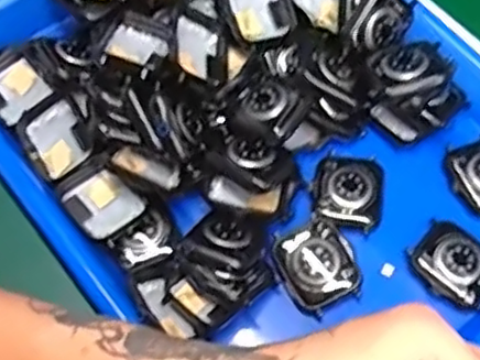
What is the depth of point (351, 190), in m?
0.389
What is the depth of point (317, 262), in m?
0.366
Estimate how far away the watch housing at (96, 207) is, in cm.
37.9
